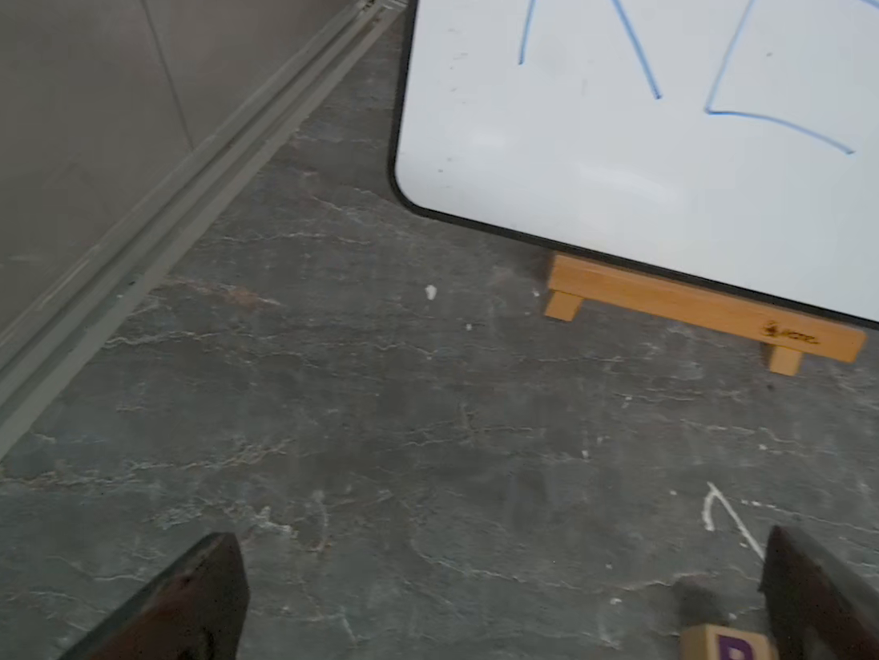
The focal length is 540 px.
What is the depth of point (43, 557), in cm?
24.1
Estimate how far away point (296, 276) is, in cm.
34.0
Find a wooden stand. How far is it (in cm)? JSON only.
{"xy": [795, 333], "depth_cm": 31.7}
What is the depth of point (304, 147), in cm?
39.9
